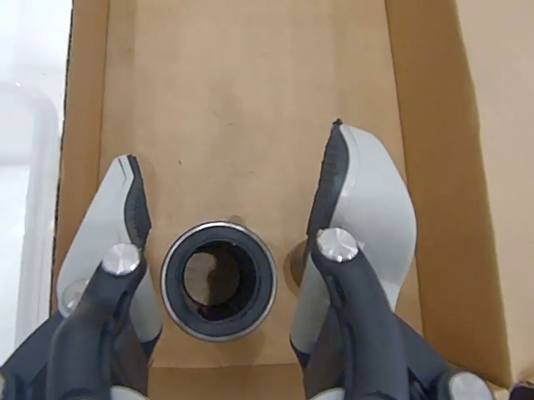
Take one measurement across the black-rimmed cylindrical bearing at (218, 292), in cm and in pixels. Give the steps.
Actual span ≈ 5.1 cm
Endpoints: (218, 221), (218, 341)
Span in pixels = 341 - 221 = 120 px
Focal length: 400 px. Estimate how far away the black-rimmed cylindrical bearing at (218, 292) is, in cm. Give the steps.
Distance = focal length × actual span / span in pixels = 400 × 5.1 / 120 = 17.0 cm
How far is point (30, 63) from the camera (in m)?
0.262
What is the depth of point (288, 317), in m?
0.240
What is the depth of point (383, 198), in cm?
10.0
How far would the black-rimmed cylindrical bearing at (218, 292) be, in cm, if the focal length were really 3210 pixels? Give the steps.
Distance = focal length × actual span / span in pixels = 3210 × 5.1 / 120 = 136.4 cm
